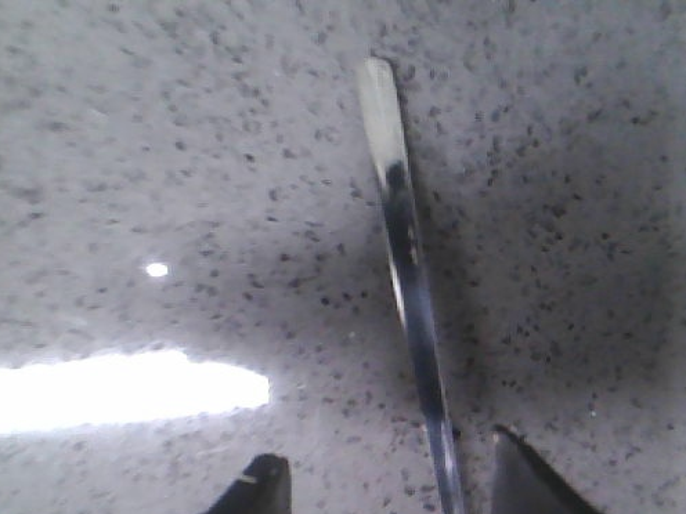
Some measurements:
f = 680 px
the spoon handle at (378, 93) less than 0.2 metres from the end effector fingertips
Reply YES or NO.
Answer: YES
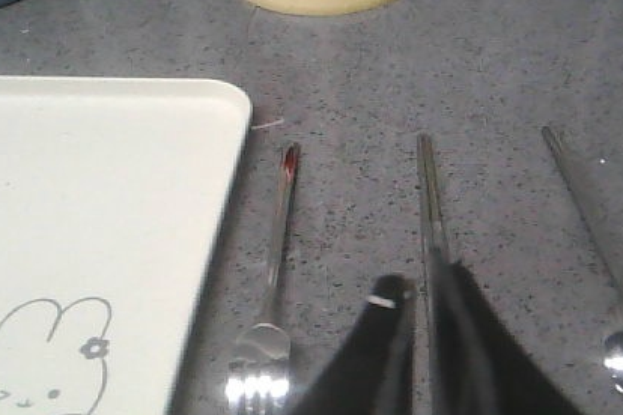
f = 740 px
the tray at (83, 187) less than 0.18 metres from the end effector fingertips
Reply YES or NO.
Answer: NO
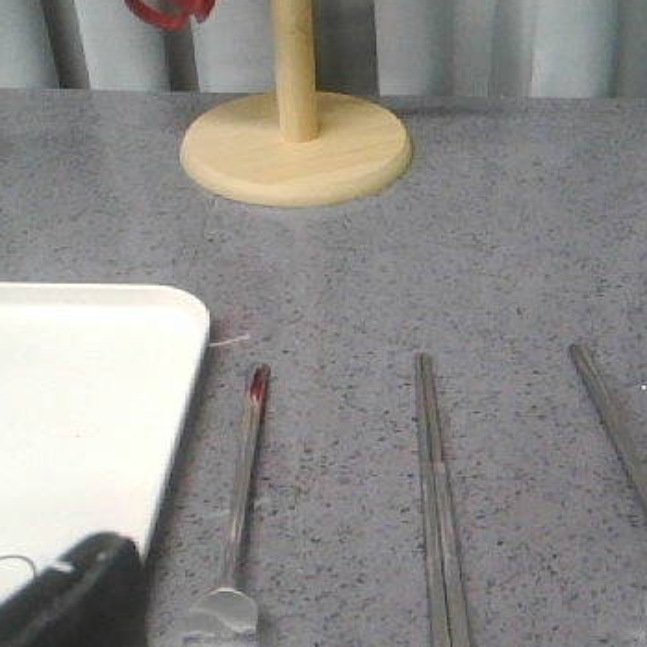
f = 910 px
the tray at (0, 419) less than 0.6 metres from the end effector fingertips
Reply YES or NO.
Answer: YES
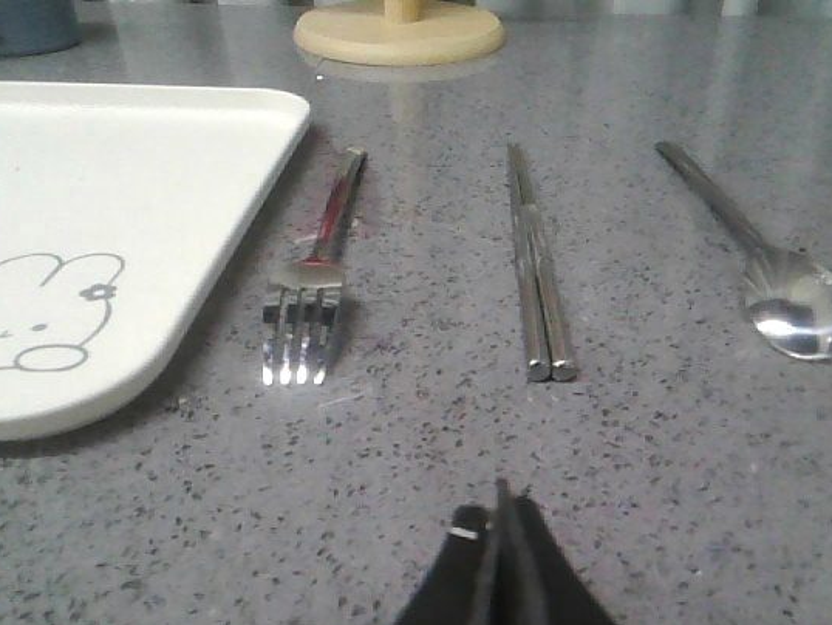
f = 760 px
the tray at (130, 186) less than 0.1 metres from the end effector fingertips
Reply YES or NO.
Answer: NO
